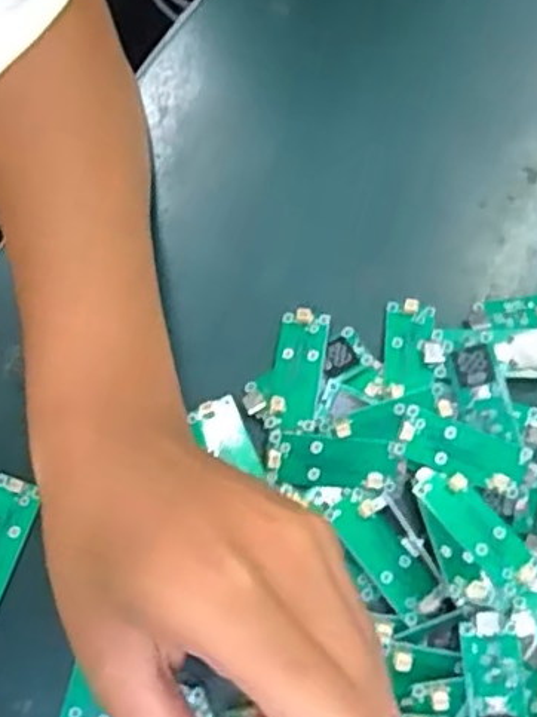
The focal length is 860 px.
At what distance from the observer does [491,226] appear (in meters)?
0.352

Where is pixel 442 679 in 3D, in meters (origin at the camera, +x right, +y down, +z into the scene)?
(0.058, 0.107, 0.298)

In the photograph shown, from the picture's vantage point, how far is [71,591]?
236 mm

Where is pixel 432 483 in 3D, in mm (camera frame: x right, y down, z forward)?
(60, 45, 319)

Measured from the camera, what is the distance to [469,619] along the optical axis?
29.6cm

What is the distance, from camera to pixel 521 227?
352 mm

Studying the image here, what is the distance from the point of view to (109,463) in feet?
0.803

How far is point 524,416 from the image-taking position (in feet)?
1.078

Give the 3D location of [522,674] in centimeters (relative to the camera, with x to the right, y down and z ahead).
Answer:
(8.4, 10.4, 29.4)

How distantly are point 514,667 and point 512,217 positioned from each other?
172mm

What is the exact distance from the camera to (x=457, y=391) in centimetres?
32.8

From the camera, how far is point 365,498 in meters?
0.318

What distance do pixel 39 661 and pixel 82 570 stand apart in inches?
3.91

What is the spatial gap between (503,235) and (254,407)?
12.5 cm

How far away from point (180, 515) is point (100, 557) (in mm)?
24

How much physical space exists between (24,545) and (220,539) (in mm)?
132

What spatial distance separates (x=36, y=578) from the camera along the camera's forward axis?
0.316 m

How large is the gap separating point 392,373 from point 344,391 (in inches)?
0.83
